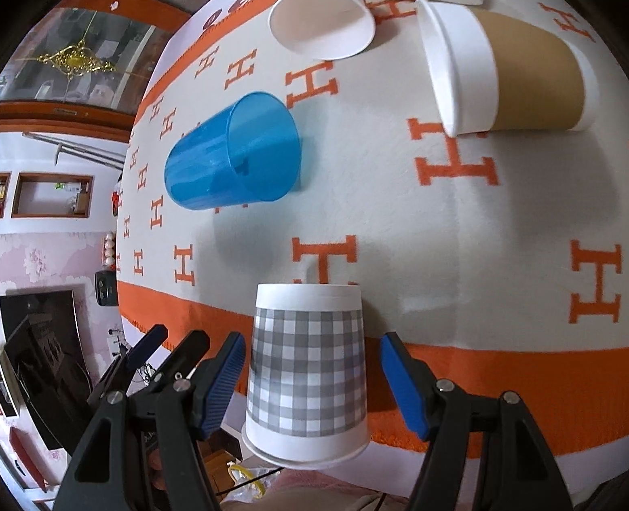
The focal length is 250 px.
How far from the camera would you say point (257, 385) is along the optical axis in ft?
0.33

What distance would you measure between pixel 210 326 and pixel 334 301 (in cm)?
16.7

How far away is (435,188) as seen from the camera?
0.12 m

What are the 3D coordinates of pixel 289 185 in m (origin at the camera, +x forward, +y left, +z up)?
(0.157, 0.016, 0.046)

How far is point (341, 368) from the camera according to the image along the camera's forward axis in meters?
0.10

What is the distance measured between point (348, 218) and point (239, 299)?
0.11 metres

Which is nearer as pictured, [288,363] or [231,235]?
[288,363]

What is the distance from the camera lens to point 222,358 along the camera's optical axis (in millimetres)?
92

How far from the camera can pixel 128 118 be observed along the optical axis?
33.09 inches

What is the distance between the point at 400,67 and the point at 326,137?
2.97 inches

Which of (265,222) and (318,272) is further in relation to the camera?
(265,222)

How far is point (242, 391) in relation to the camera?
0.20 metres

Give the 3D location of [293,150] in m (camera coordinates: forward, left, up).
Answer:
(0.158, 0.014, 0.072)

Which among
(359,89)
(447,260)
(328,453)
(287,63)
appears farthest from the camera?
(287,63)

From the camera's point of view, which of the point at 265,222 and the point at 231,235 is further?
the point at 231,235

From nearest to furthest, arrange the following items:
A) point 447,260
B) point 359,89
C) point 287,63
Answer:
1. point 447,260
2. point 359,89
3. point 287,63

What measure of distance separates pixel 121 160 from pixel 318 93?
1526 mm

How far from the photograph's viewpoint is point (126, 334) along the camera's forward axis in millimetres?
414

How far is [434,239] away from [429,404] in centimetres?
8.3

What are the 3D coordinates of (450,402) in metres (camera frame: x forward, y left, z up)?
(0.063, -0.046, -0.049)

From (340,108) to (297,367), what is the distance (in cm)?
15.9

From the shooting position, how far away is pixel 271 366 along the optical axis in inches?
3.88

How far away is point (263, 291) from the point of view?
4.40 inches
